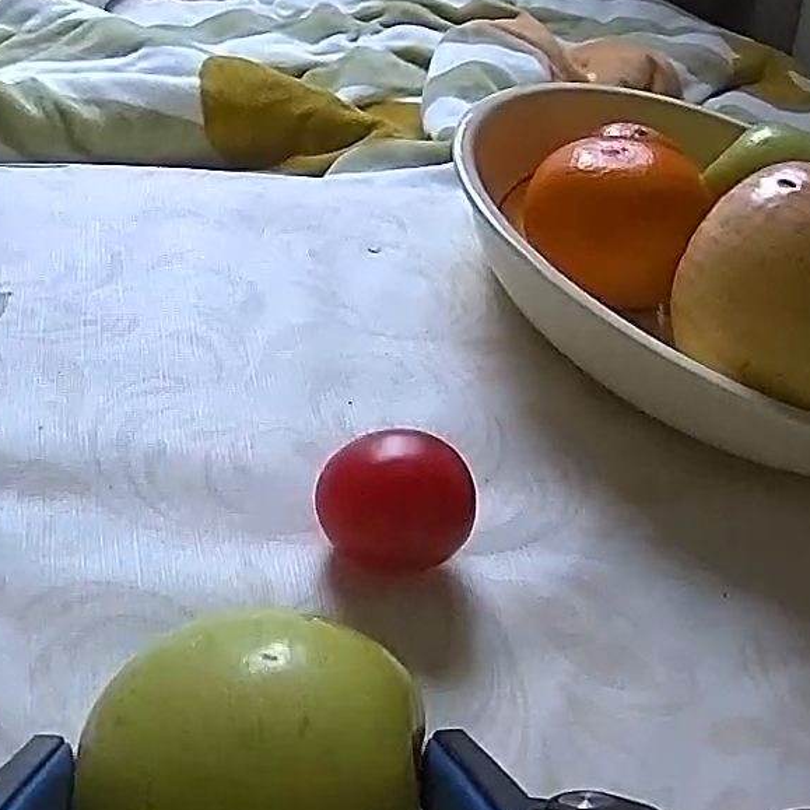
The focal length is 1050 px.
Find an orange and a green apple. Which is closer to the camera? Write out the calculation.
Orange: at (610, 210), depth ≈ 25.9 cm
Green apple: at (245, 803), depth ≈ 12.4 cm
Depths: 12.4 < 25.9
Closer to the camera: green apple
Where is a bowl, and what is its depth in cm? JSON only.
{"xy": [509, 135], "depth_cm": 31.8}
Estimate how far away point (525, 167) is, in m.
0.324
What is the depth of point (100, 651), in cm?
19.2
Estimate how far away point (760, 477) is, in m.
0.252
